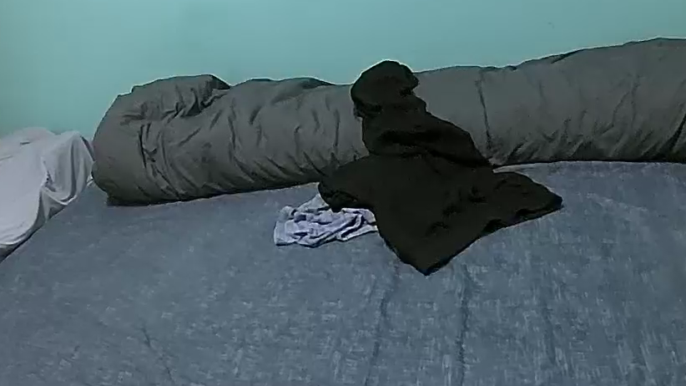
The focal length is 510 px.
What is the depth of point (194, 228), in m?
1.069
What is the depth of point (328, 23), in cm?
135.6
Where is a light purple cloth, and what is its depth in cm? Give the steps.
Location: (306, 226)
Endpoints: (274, 228), (368, 210)
Span in pixels = sqrt((368 - 274)^2 + (228 - 210)^2) = 96 px
Physical span ≈ 18.8 cm
Depth = focal length * physical span / span in pixels = 510 * 18.8 / 96 = 99.9 cm
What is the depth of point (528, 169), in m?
1.063
